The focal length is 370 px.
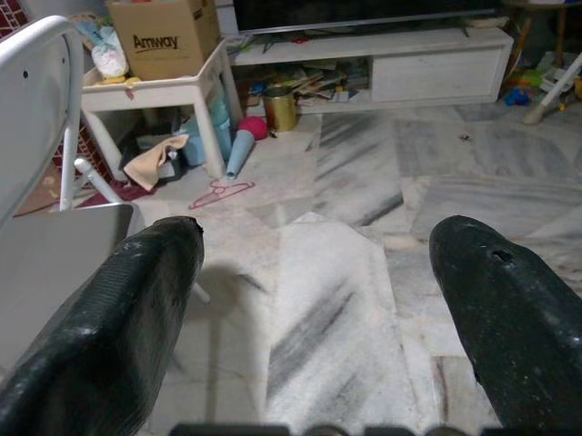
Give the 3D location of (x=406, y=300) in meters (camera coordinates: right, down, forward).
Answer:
(0.287, 0.211, 0.942)

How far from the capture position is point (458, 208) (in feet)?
3.828

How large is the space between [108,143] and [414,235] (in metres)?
1.128

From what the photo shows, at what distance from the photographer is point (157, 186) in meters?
1.437

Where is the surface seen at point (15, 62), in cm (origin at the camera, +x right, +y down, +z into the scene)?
(-28.2, -15.8, 37.5)

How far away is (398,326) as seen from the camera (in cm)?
89.1

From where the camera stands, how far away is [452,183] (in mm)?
1261

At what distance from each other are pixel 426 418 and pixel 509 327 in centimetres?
80.2

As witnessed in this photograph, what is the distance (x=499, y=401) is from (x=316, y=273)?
97.3cm

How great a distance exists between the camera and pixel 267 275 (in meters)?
1.050

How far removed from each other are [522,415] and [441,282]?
0.036 m

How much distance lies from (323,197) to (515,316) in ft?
3.993

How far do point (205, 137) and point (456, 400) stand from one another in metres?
1.092

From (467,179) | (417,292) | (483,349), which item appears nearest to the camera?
(483,349)

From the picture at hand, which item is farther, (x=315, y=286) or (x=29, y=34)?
(x=315, y=286)

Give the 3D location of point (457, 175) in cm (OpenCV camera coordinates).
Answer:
(57.4, -14.5, 128.8)

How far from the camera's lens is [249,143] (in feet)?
5.027

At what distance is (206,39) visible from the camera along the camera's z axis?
53.06 inches

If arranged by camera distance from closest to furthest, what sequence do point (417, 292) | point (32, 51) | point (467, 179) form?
point (32, 51) < point (417, 292) < point (467, 179)

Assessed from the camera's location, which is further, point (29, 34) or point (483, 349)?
point (29, 34)

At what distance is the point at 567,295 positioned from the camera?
0.205 feet

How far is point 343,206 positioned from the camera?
1.235 meters

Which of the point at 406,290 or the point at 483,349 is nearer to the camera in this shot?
the point at 483,349
